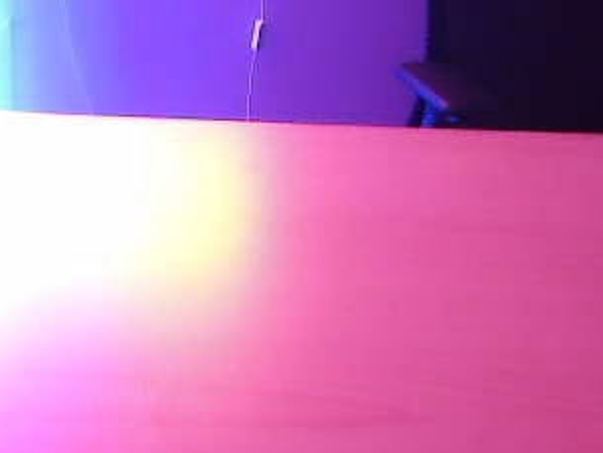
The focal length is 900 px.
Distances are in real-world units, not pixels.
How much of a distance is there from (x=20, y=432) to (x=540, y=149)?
0.47m

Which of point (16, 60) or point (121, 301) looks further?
point (16, 60)

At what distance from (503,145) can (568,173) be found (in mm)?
62

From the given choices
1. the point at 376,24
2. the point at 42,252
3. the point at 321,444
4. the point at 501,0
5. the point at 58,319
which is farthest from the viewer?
the point at 376,24

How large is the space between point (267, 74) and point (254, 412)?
153.2 cm

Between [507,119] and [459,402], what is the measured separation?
0.92 metres

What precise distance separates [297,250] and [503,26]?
103.9 centimetres

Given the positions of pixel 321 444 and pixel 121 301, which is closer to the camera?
pixel 321 444

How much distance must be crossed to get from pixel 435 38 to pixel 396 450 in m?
1.16

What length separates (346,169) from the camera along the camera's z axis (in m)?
0.64

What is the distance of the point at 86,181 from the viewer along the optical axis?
1.969 ft

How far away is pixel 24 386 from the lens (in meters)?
0.39

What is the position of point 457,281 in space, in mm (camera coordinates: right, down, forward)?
(85, 31, 500)

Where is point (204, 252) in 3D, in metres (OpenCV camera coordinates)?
(-0.056, 0.015, 0.516)

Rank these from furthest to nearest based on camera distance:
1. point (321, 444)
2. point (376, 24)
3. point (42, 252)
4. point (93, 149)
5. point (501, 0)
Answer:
point (376, 24) > point (501, 0) > point (93, 149) > point (42, 252) > point (321, 444)

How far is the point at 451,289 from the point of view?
1.609ft

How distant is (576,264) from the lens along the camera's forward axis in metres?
0.53

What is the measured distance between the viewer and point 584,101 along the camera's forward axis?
1.52m

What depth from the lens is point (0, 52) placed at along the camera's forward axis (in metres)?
1.85

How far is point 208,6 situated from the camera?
181.0cm

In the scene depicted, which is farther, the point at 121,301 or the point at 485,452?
the point at 121,301

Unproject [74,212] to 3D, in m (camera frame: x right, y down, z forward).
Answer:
(-0.142, -0.009, 0.554)

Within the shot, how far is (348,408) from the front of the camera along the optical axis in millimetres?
390
